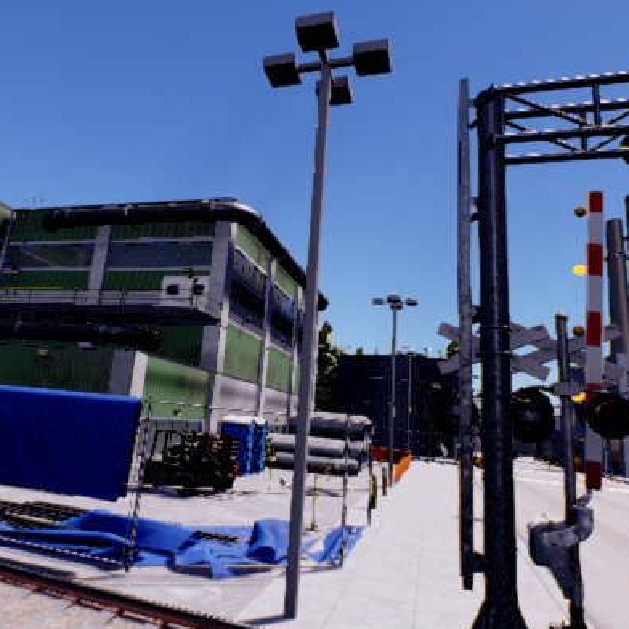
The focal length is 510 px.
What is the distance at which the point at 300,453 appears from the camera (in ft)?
27.9

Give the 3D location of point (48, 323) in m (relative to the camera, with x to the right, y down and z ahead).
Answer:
(-14.94, 0.50, 27.22)

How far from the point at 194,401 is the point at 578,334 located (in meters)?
19.1

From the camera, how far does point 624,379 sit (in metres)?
70.6

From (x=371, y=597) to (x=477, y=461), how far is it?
12476 millimetres

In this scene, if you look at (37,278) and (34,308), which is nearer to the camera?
(34,308)

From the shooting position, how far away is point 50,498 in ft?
50.6

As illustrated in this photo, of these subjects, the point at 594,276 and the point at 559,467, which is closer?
the point at 594,276

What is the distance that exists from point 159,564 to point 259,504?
874cm

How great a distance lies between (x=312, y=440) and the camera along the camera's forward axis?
35357mm

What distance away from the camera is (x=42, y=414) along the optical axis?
1030cm

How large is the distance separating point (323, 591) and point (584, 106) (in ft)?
32.0

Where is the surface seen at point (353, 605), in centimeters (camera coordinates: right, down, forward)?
(59, 484, 898)

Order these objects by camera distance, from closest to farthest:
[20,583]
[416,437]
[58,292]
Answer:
[20,583] < [58,292] < [416,437]

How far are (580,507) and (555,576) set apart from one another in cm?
113

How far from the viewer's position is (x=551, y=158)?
9437 mm

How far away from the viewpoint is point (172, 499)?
1760 cm

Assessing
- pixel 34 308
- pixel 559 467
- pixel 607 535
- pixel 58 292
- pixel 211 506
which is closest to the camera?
pixel 211 506

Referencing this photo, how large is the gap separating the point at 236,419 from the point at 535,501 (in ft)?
56.6

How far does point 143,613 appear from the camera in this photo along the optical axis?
24.1 ft

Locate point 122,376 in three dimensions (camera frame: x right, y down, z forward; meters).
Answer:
(-7.45, 2.37, 19.17)

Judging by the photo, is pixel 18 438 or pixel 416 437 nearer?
pixel 18 438

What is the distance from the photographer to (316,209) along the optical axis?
30.7 ft
